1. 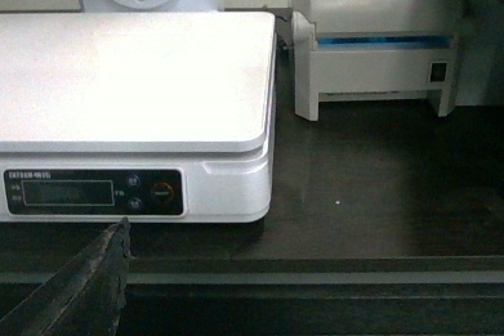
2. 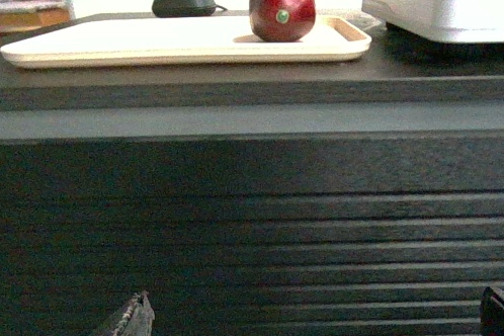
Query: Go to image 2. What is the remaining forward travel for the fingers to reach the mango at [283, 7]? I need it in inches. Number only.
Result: 12.0
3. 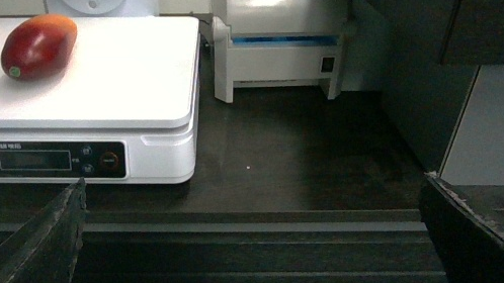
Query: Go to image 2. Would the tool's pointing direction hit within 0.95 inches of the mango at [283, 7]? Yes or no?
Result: No
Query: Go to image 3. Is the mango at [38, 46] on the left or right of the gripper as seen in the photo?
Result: left
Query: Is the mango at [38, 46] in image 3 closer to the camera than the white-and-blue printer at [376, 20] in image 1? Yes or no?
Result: Yes
